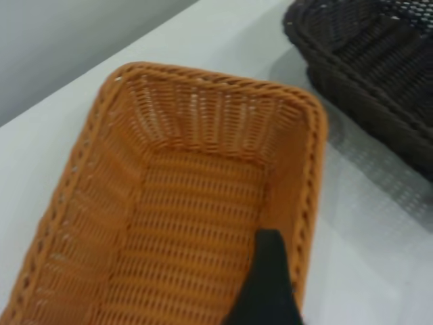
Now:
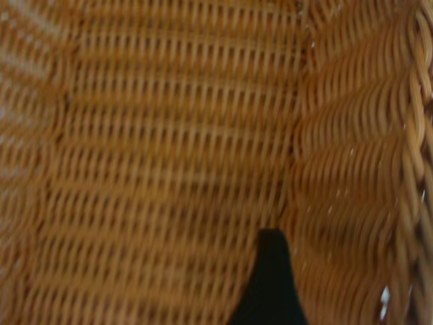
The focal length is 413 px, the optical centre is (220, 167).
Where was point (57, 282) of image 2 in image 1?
[117, 307]
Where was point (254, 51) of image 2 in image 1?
[238, 187]
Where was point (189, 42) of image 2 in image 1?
[204, 181]
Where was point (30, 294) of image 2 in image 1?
[101, 314]
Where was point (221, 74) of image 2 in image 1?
[219, 199]
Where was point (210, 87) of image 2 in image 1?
[213, 205]
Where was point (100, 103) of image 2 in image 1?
[153, 210]
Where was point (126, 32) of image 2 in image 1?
[171, 174]
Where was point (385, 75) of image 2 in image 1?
[292, 202]
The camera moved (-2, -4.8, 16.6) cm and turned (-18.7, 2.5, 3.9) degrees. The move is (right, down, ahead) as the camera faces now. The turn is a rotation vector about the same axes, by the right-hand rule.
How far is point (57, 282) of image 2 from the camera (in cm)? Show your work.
Match in image 1: (117, 307)
Lens distortion: small
Corrected for the turn = (117, 307) rotated by (18.7, -2.5, -3.9) degrees = (109, 175)
Disparity in y = 175 - 282 = -107 px
Pixels from centre = 175 - 167 = 8 px
Depth = (focal length × move down - pixels from centre × move ahead) / disparity = (413 × (-4.8) - 8 × 16.6) / (-107) = (-1982.4 - 132.8) / (-107) = -2115.2 / (-107) = 19.8 cm
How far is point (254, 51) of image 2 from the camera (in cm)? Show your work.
Match in image 1: (238, 187)
Lens distortion: small
Corrected for the turn = (238, 187) rotated by (18.7, -2.5, -3.9) degrees = (217, 49)
Disparity in x = 217 - 254 = -37 px
Pixels from centre = 217 - 220 = -3 px
Depth = (focal length × move right - pixels from centre × move ahead) / disparity = (413 × (-2) - (-3) × 16.6) / (-37) = (-826 - (-49.8)) / (-37) = -776.2 / (-37) = 21.0 cm
